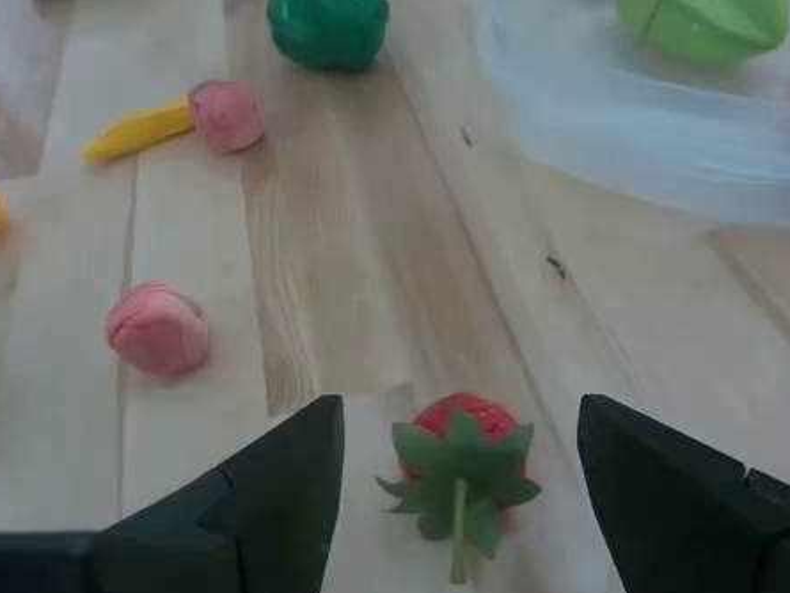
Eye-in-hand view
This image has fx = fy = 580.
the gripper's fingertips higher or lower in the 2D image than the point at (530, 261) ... lower
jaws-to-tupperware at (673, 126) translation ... 6.7 centimetres to the right; 4.9 centimetres up; 8.4 centimetres forward
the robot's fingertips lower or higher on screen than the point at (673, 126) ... lower
